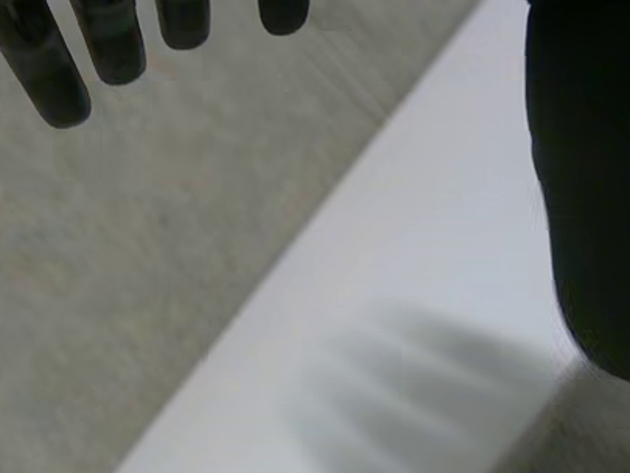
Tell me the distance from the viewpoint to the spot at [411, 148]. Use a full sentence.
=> The spot at [411, 148] appears at a camera distance of 0.509 metres.
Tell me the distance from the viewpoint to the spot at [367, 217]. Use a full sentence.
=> The spot at [367, 217] appears at a camera distance of 0.486 metres.
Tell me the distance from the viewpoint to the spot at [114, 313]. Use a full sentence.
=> The spot at [114, 313] appears at a camera distance of 0.507 metres.
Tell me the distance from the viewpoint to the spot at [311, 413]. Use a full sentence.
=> The spot at [311, 413] appears at a camera distance of 0.350 metres.
